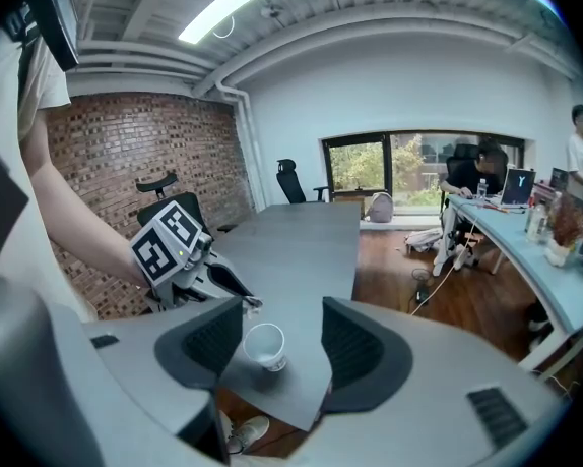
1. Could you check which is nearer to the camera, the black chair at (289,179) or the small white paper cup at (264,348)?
the small white paper cup
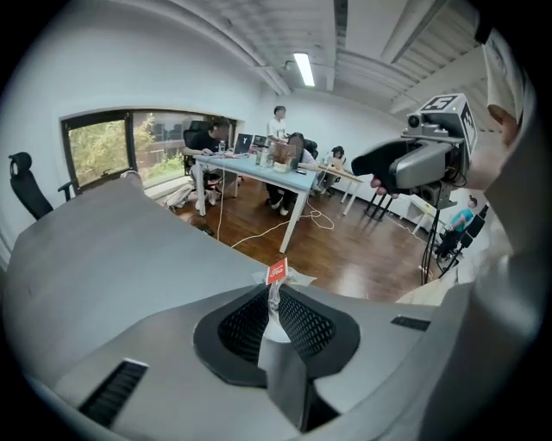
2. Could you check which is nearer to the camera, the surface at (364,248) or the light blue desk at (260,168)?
the light blue desk at (260,168)
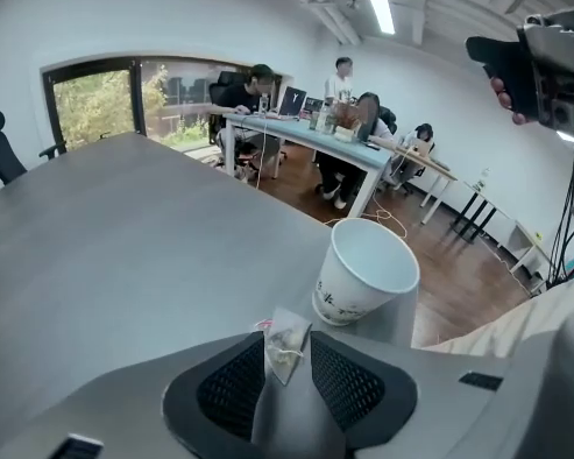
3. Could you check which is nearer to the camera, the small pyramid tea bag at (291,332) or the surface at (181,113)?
the small pyramid tea bag at (291,332)
